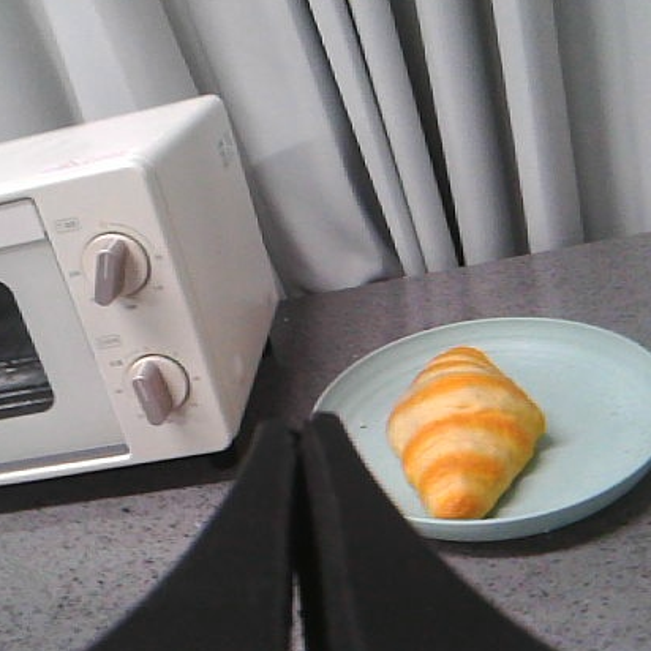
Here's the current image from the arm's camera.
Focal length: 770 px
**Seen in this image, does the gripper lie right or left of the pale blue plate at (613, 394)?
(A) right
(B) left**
(B) left

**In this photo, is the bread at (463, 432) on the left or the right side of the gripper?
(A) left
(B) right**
(B) right

